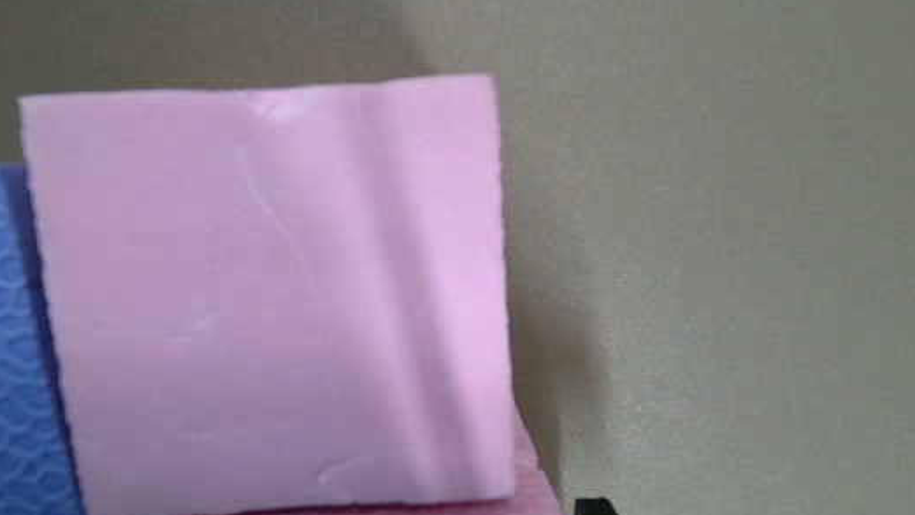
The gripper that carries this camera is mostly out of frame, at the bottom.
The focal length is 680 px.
### distance left right from fingers to the pink block at (273, 261)? (in inches) Format: JSON Count right as positive.
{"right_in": -0.4}

### In the gripper frame, how far must I translate up or down so I'm aligned with the pink block at (273, 261)? (in inches) Format: JSON Use signs: + is down.
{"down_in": -2.7}

### i need the depth for the pink block at (273, 261)
(in inches) Format: JSON
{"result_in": 3.5}

